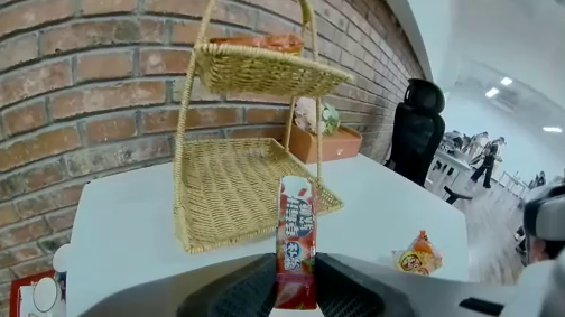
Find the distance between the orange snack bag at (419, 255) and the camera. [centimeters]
18.5 centimeters or so.

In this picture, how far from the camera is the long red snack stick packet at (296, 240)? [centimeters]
Depth: 10.5 centimeters.

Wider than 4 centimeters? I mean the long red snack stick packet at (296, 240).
no

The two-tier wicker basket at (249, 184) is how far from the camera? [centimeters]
Roughly 30.4 centimeters from the viewpoint.

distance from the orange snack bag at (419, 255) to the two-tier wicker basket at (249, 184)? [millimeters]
I'd say 294 millimeters.

